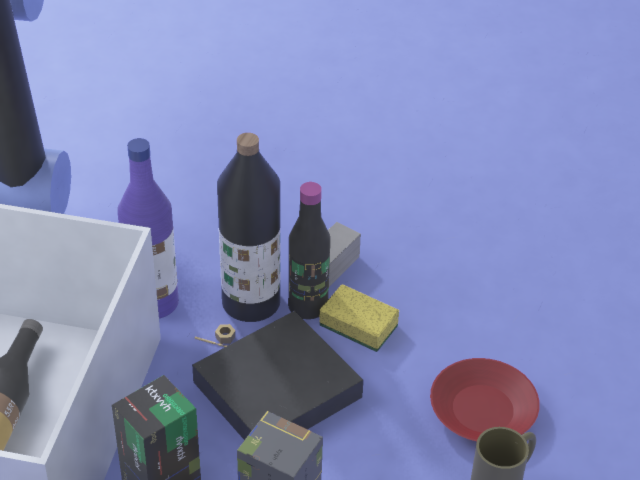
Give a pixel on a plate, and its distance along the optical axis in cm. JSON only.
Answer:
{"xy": [484, 397], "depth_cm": 182.4}

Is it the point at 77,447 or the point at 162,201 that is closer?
the point at 77,447

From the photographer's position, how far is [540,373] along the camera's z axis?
1863 mm

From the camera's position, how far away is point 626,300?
1973 mm

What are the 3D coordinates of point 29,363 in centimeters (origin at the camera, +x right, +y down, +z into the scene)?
(-41.3, 17.6, 185.2)

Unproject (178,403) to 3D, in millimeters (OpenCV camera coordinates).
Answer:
(-169, 195, 1552)

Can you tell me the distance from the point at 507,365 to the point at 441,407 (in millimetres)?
120

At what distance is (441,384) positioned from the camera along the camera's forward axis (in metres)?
1.820

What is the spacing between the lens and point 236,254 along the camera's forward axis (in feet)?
6.013

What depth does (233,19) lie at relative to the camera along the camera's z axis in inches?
98.31

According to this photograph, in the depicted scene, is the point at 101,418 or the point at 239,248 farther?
the point at 239,248

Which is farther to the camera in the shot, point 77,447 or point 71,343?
point 71,343

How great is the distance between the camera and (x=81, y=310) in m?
1.878

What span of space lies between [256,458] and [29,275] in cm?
53.1

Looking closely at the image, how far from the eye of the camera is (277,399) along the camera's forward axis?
1.767 meters

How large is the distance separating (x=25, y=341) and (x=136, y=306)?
0.190 m

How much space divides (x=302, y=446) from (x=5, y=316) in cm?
61.6

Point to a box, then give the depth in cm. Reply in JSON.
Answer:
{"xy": [277, 377], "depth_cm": 179.5}

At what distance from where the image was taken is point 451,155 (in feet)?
7.265
